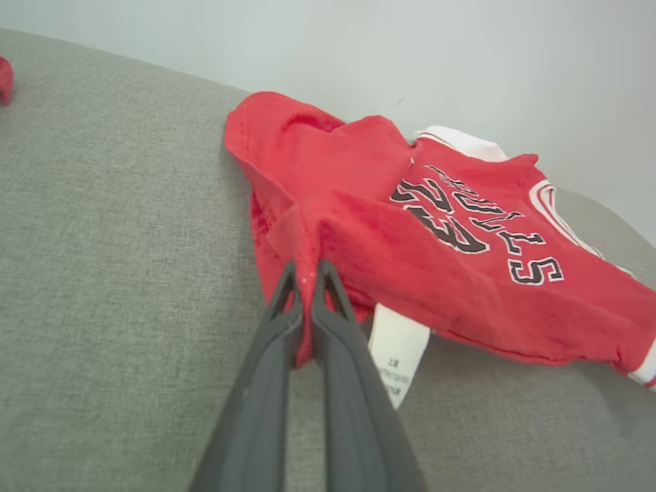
Operator: So how far away from us is the spot at pixel x=14, y=214 in this picture?
[a] 20.4 cm [b] 14.2 cm
Robot: b
Operator: i need the depth for the spot at pixel x=236, y=451
[a] 11.0 cm [b] 5.3 cm
Robot: b
Operator: For this image, is the camera closer to the spot at pixel x=119, y=223 or not, when compared with the spot at pixel x=264, y=378?
[a] Yes [b] No
Robot: b
Operator: Estimate depth: the spot at pixel x=109, y=141.
[a] 12.0 cm [b] 19.7 cm
Robot: b
Operator: How far do you reckon the spot at pixel x=109, y=141 is from the spot at pixel x=236, y=451?
[a] 15.0 cm [b] 21.3 cm
Robot: b
Operator: Distance of the spot at pixel x=646, y=463 from the lens?
[a] 13.8 cm [b] 9.3 cm [c] 6.3 cm [d] 20.5 cm
Robot: d
